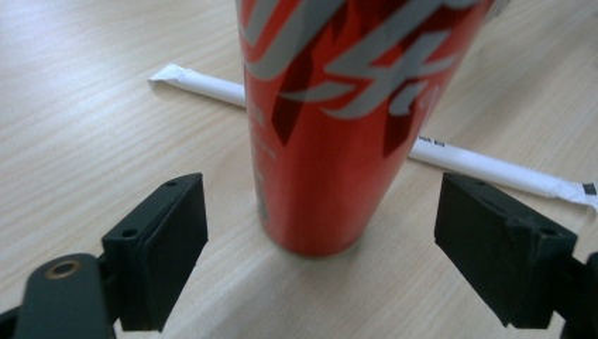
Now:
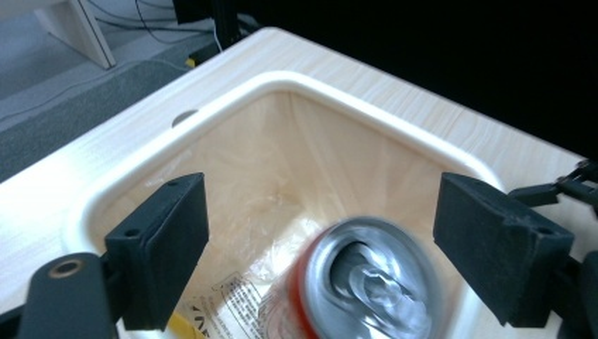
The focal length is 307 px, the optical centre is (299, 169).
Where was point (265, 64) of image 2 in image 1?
out of view
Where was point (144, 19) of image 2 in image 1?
out of view
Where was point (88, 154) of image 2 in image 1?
out of view
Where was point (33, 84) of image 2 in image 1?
out of view
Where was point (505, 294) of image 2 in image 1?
on the gripper
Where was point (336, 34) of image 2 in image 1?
out of view
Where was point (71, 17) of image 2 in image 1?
out of view
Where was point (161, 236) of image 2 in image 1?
on the gripper
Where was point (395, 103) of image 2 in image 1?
out of view
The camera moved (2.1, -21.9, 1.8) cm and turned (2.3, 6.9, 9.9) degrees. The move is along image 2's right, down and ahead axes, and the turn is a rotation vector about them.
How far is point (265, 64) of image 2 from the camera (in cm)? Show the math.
Same point in image 1: out of view, so can't triangulate
Depth ≈ 46.5 cm
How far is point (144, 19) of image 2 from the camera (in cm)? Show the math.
Same point in image 1: out of view, so can't triangulate
Depth ≈ 185.0 cm
